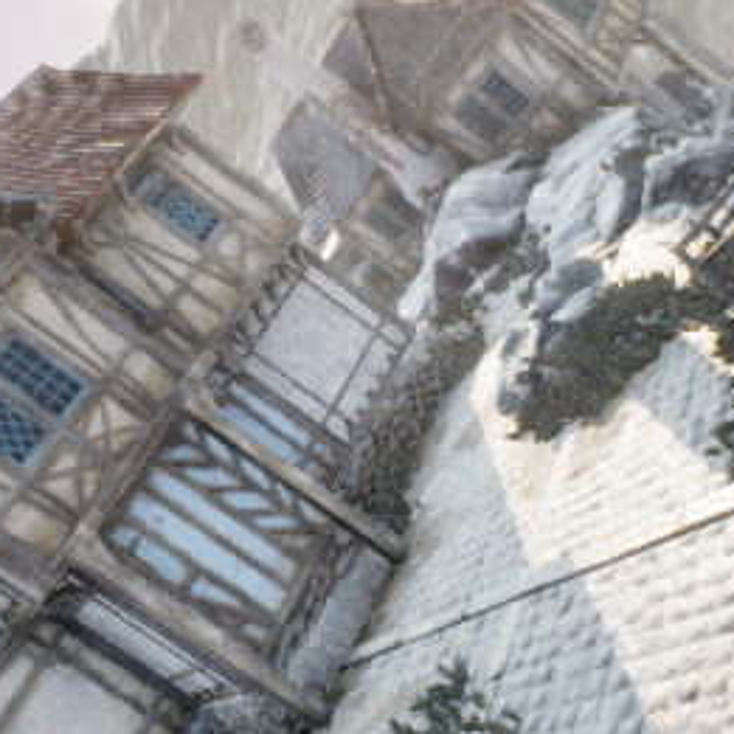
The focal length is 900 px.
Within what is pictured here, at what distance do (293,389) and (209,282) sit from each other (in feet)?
7.81

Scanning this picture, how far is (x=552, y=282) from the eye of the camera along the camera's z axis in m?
13.9

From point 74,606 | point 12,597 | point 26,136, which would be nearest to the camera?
point 12,597

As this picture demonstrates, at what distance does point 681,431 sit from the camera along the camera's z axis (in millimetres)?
8948

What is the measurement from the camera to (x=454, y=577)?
441 inches

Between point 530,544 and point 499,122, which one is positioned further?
point 499,122

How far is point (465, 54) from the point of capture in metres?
21.6

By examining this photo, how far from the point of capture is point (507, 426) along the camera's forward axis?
13.1 metres

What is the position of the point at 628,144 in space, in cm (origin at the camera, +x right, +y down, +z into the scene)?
(444, -384, 1634)

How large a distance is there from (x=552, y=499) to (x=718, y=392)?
227 cm

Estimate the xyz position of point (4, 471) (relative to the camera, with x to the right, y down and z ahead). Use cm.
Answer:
(-473, 135, 1119)

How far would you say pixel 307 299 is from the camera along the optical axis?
1674 centimetres

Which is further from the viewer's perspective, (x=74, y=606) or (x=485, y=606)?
(x=74, y=606)

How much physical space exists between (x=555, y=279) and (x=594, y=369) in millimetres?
3073

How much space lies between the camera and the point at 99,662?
42.7 ft

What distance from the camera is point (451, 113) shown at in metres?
23.0

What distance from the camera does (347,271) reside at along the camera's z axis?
102 feet

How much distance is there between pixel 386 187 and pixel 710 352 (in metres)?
17.5

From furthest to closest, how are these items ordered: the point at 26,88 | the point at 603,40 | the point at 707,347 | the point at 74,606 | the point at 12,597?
the point at 603,40, the point at 26,88, the point at 74,606, the point at 12,597, the point at 707,347

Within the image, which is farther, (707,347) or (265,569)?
(265,569)

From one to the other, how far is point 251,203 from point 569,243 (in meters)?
5.56

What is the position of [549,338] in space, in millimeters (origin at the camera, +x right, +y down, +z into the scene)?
(2420, -362, 12608)

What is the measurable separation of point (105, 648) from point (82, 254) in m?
6.21
